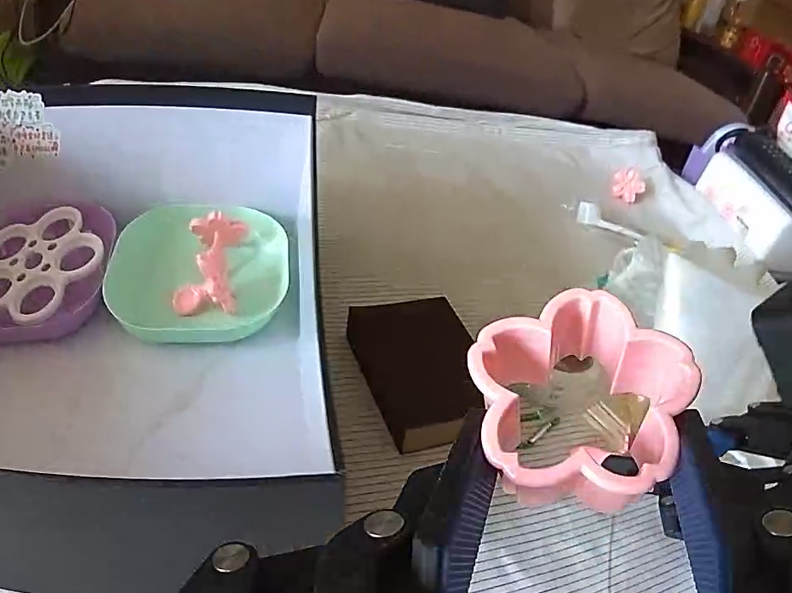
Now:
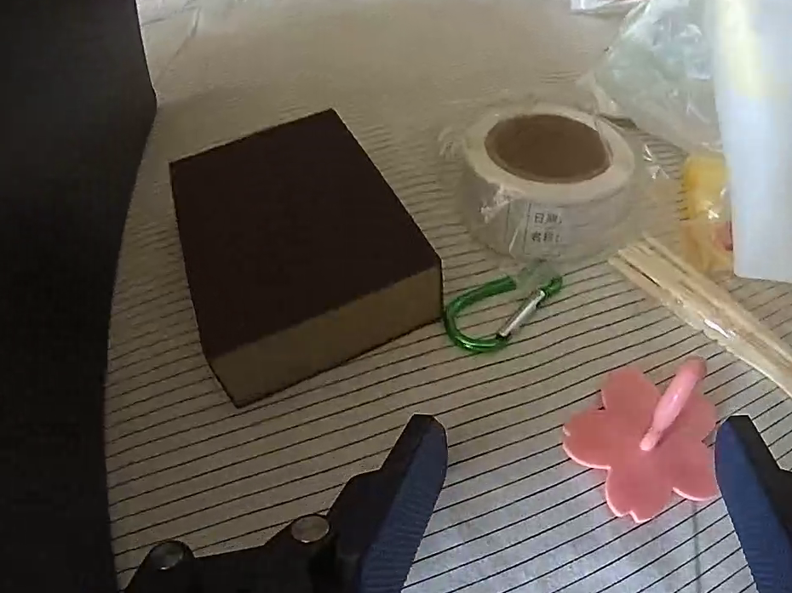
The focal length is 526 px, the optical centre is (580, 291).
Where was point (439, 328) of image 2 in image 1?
hidden
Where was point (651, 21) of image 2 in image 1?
[629, 277]
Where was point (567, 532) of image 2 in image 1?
[554, 532]
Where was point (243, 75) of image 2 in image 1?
[359, 230]
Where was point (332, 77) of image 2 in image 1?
[423, 254]
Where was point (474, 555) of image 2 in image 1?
[513, 536]
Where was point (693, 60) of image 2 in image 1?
[647, 304]
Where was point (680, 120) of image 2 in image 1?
hidden
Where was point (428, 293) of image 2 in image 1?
hidden
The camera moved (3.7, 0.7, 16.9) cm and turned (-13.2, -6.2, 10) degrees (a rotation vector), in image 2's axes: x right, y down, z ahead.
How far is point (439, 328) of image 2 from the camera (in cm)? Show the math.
Match in image 1: hidden, so can't triangulate
Estimated depth: about 15.4 cm
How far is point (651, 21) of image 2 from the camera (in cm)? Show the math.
Match in image 1: (629, 277)
Lens distortion: too large to triangulate
Estimated depth: about 20.3 cm
